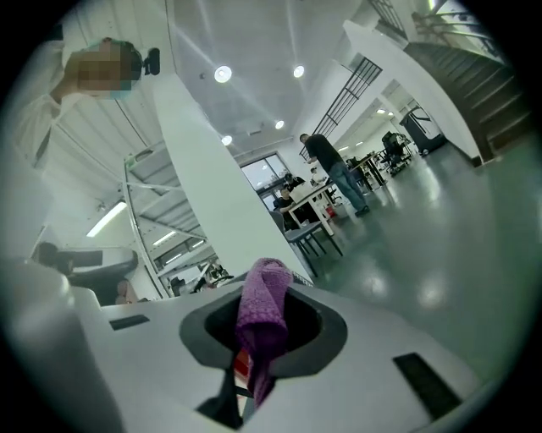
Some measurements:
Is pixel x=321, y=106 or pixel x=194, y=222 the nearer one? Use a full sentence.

Of the two, pixel x=321, y=106 and pixel x=194, y=222, the one nearest the camera is pixel x=194, y=222.

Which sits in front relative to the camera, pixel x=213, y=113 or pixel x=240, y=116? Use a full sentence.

Looking at pixel x=213, y=113 and pixel x=240, y=116, what sits nearer the lens is pixel x=213, y=113.

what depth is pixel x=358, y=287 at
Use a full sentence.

Relative to the camera, pixel x=358, y=287 sits at a depth of 0.65 m.

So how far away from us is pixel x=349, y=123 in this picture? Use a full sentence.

Pixel x=349, y=123 has a depth from the camera of 3.58 m.

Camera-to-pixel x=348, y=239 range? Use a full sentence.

The range from the camera to pixel x=348, y=239 is 1.33 m.

